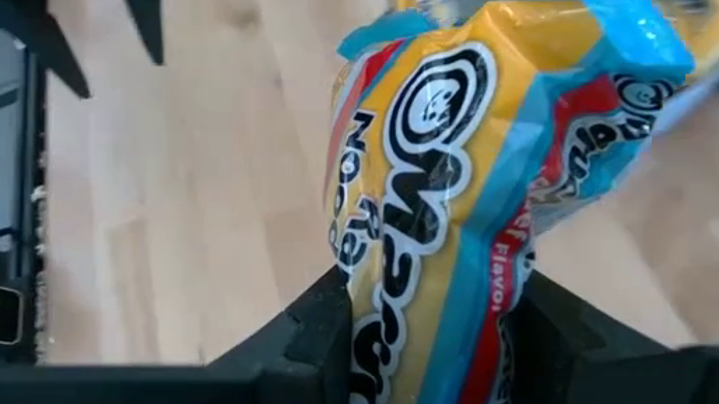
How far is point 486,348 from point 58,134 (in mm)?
489

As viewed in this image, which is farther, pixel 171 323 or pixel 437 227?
pixel 171 323

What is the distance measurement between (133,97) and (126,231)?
0.141 metres

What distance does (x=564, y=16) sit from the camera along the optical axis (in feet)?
0.220

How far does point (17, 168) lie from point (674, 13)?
0.528 m

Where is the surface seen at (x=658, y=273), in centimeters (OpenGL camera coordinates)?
(18.7, -4.5, -27.7)

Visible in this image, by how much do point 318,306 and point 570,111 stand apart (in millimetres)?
50

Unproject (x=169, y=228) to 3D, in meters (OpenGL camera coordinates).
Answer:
(-0.151, -0.021, -0.368)

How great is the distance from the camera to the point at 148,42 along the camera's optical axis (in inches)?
11.68

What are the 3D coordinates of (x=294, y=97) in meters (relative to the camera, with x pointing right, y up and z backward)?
(-0.056, 0.091, -0.396)

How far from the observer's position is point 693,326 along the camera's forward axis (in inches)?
10.28

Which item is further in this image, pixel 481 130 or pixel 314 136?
pixel 314 136

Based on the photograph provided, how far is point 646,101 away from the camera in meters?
0.069

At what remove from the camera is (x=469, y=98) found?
0.070 meters

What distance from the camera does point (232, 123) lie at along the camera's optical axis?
15.69 inches

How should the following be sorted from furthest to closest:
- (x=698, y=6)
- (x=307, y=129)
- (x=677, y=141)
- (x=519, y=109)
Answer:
(x=307, y=129) > (x=677, y=141) > (x=698, y=6) > (x=519, y=109)

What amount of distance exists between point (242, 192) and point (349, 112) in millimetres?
287

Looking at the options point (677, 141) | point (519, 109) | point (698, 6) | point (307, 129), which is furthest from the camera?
point (307, 129)

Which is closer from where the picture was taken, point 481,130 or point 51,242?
point 481,130

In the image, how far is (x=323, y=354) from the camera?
6.2cm

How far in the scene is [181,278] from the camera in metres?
0.347

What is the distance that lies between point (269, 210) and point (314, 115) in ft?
0.294

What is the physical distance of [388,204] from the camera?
76 mm
